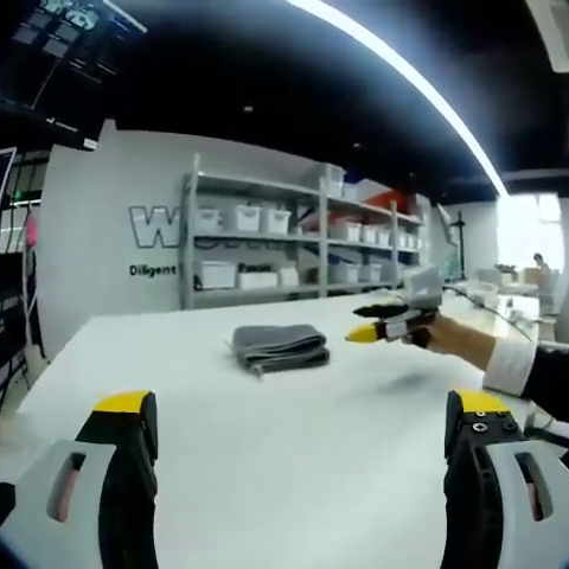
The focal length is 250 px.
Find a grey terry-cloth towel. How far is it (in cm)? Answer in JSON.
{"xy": [264, 349], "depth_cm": 46.4}
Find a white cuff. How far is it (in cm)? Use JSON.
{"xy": [504, 372], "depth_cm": 28.6}
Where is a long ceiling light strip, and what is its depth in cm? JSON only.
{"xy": [447, 112], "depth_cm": 182.1}
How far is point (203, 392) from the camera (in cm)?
36.2
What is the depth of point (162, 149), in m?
2.291
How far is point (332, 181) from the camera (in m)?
3.009
